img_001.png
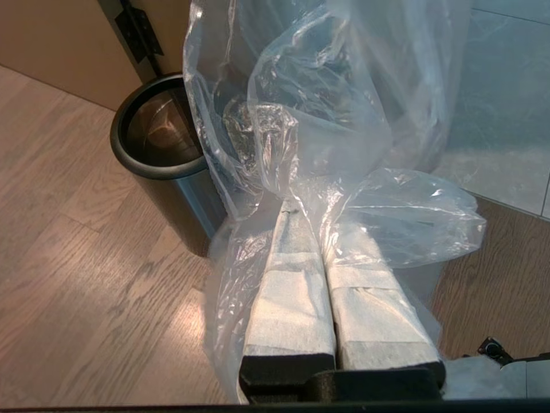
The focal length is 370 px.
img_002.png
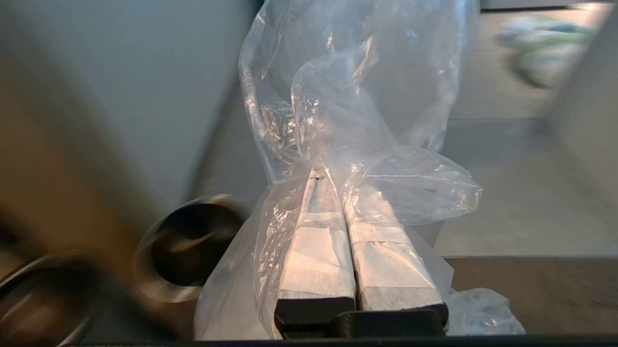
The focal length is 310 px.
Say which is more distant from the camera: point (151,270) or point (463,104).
Point (463,104)
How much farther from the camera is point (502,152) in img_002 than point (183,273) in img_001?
347 millimeters
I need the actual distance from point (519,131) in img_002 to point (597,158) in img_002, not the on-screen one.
283 millimeters
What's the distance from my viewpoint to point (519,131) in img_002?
1195 millimeters
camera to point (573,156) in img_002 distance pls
1034 millimeters
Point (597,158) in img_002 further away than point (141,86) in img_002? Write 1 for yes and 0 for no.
1
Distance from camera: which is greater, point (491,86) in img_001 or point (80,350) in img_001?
Point (491,86) in img_001
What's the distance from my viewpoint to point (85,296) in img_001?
769 millimeters
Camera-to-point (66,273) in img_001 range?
795 millimeters
